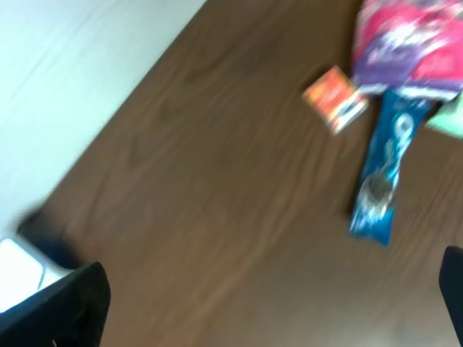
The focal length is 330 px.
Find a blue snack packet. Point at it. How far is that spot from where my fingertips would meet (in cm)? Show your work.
Where the fingertips would meet: at (264, 283), depth ≈ 9.5 cm
Blue snack packet: at (404, 110), depth ≈ 42.3 cm
Ahead = object depth − fingertip depth = 42.3 − 9.5 = 32.8 cm
Right of the fingertips ≈ 18.0 cm
Down from the fingertips ≈ -10.3 cm
Straight-line distance = √(ahead² + right² + down²) = √(32.8² + 18.0² + (-10.3)²) = 38.8 cm
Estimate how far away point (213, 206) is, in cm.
49.6
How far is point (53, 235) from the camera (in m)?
0.563
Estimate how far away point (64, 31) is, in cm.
42.3
